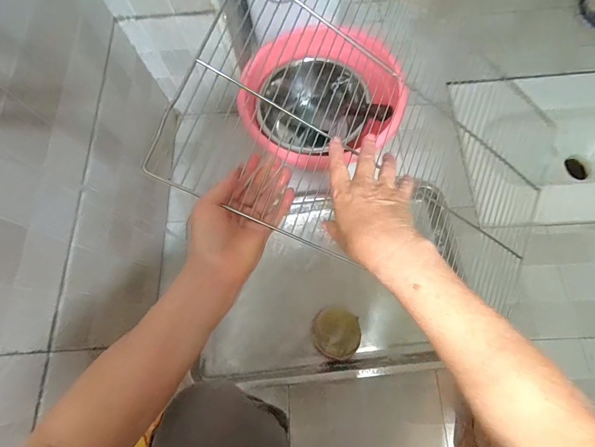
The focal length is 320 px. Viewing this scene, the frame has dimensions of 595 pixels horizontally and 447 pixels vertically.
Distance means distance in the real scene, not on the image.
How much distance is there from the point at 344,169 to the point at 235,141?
0.757m

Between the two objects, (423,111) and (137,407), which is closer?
(137,407)

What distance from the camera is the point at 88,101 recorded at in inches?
21.12

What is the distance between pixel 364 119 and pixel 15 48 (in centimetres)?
62.8

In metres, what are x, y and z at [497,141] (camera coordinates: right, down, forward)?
(0.472, -0.194, 0.767)

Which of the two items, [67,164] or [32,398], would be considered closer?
[32,398]

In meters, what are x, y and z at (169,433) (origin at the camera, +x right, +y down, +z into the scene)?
(-0.134, 0.220, 0.341)

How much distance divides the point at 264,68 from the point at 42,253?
58.3cm

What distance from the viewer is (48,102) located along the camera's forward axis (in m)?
0.458

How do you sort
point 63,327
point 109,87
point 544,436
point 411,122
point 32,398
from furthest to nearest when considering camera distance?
point 411,122 > point 109,87 > point 63,327 > point 32,398 > point 544,436

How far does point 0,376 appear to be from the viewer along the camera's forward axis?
1.185 ft

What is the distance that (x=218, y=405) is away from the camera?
35.2 cm

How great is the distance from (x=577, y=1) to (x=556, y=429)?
3.919ft

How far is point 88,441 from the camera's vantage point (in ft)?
0.896

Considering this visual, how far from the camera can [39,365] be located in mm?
413

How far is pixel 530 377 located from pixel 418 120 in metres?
0.634

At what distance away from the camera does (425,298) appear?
0.851 feet

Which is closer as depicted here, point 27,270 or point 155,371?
point 155,371

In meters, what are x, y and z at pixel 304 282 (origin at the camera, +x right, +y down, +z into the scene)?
(0.015, 0.130, 0.713)

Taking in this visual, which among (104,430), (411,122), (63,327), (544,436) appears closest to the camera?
(544,436)

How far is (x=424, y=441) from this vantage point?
0.623 m

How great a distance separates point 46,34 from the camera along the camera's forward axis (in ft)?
1.575

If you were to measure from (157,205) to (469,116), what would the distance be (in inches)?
29.31
